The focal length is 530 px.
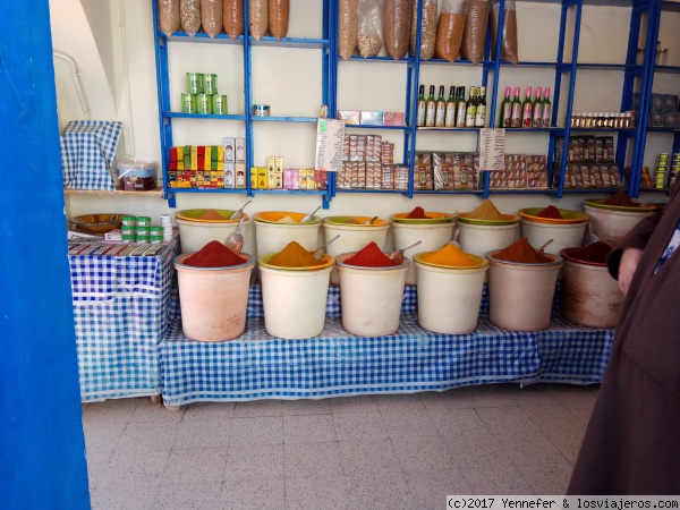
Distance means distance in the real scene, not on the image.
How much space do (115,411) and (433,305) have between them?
2028 millimetres

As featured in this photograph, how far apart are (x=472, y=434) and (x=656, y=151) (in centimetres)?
328

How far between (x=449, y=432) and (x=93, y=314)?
2133 millimetres

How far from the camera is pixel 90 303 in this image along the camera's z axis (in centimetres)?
294

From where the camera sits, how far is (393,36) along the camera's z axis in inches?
148

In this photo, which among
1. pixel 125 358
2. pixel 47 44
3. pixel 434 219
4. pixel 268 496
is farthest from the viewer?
pixel 434 219

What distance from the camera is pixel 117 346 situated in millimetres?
3072

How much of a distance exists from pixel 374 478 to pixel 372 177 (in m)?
2.24

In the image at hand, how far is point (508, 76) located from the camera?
14.1 ft

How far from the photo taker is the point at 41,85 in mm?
1006

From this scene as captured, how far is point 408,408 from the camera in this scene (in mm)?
3262

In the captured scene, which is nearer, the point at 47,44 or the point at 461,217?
the point at 47,44

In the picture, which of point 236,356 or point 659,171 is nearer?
point 236,356

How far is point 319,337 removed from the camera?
3.22 m

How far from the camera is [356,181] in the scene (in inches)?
158

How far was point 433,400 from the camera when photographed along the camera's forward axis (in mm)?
3369

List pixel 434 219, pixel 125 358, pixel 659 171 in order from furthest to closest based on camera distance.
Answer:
pixel 659 171 → pixel 434 219 → pixel 125 358

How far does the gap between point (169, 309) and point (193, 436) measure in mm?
850

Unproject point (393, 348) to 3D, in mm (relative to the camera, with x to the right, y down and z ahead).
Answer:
(333, 578, 3260)

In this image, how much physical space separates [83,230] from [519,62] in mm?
3448

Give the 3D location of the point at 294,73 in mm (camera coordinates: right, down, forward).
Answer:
(-352, -1395, 4043)

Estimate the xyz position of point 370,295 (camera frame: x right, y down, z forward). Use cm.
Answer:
(18, 24, 321)

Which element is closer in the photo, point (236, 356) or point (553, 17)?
point (236, 356)
